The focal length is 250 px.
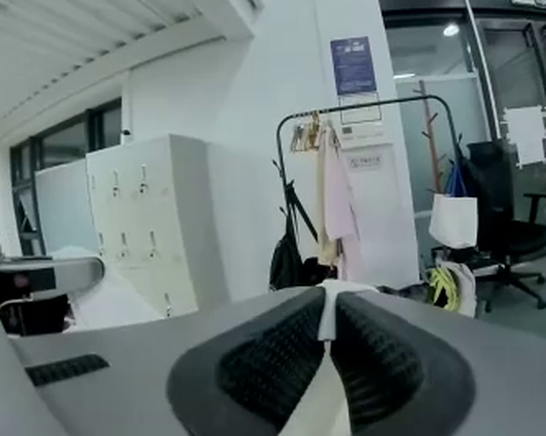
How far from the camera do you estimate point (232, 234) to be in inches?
84.29

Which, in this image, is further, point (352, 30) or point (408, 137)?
point (408, 137)

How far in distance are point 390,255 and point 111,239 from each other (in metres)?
2.212

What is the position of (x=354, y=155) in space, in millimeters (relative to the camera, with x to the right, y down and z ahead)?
(597, -455, 1735)

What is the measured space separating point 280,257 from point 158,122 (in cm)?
167.7

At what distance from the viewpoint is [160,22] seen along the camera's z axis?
178.8 cm

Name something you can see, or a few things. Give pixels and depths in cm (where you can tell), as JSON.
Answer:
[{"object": "clothes rack", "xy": [336, 188], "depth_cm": 119.1}, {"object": "office chair", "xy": [504, 218]}]

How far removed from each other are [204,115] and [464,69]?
248.0 cm

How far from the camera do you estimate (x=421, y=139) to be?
1.857 metres

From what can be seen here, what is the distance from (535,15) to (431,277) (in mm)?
2919

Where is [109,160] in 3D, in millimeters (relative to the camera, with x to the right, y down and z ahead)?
(-1299, -393, 1832)

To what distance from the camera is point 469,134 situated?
1.716m

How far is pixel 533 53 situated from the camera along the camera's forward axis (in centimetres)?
128.5

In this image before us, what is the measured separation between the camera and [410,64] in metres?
1.776

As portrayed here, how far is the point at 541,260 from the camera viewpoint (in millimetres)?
1629

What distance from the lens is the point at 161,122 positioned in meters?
2.163
